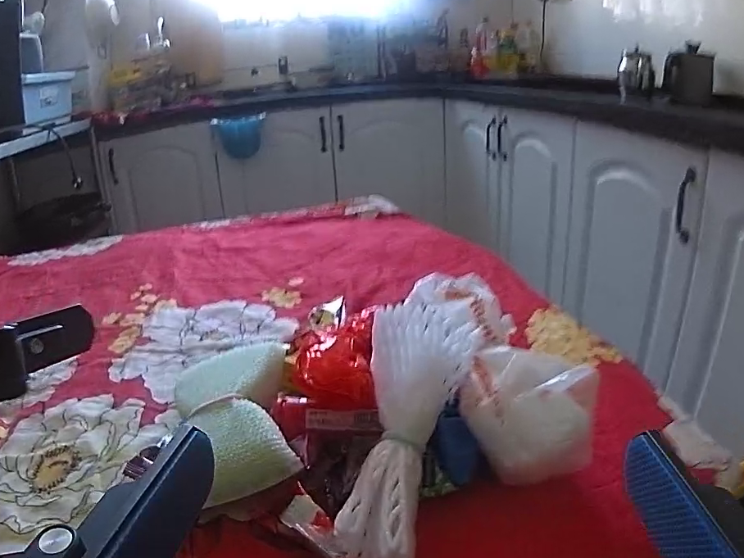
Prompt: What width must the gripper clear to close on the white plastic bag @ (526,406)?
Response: approx. 70 mm

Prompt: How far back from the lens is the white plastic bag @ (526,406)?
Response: approx. 247 mm

